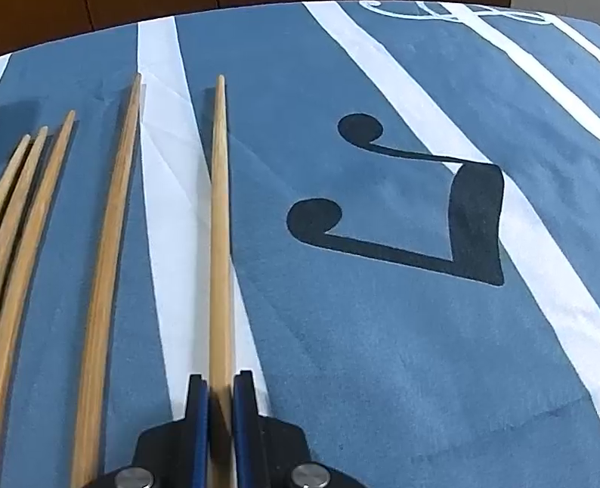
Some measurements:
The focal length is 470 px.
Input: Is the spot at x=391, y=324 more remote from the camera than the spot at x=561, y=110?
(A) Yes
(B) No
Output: B
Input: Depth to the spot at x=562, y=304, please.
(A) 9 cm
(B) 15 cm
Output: B
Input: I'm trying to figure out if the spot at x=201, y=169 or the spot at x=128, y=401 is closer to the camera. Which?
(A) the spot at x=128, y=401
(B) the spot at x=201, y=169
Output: A
